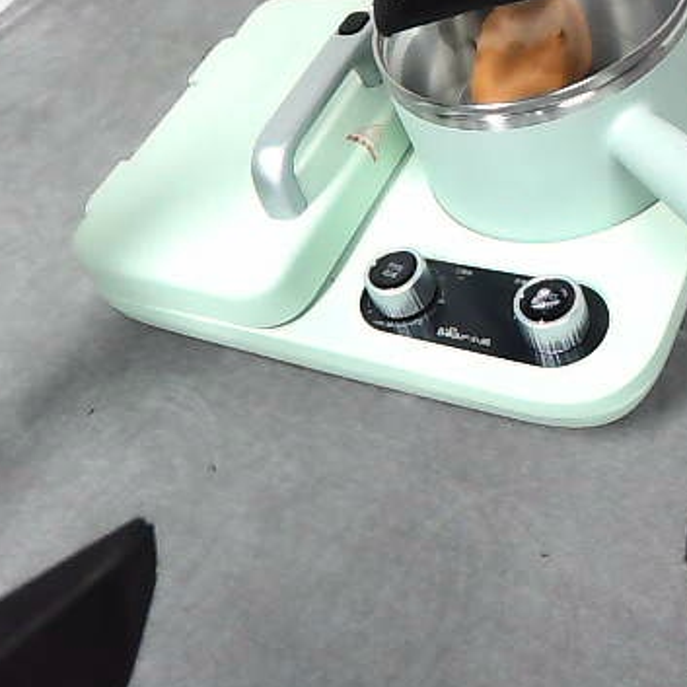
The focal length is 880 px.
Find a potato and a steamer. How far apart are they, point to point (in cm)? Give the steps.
Potato: at (526, 49), depth ≈ 42.3 cm
Steamer: at (534, 152), depth ≈ 40.3 cm
Gap across the image ≈ 5.4 cm
Depth gap = 42.3 − 40.3 = 2.0 cm
Distance = √(gap across the image² + depth gap²) = √(5.4² + 2.0²) = 5.8 cm
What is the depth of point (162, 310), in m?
0.517
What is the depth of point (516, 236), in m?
0.455
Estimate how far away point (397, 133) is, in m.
0.519
